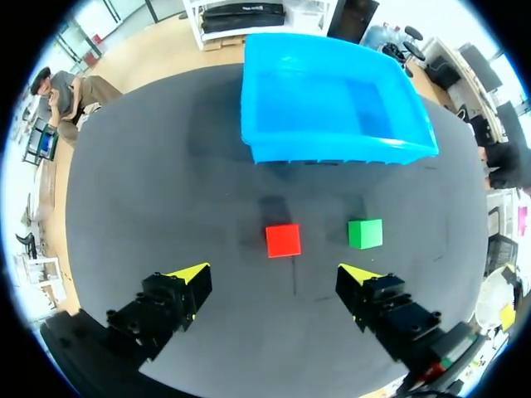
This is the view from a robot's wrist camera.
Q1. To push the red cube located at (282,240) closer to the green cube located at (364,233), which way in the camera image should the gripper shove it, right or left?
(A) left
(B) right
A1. B

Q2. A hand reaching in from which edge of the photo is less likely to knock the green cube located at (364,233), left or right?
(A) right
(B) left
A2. B

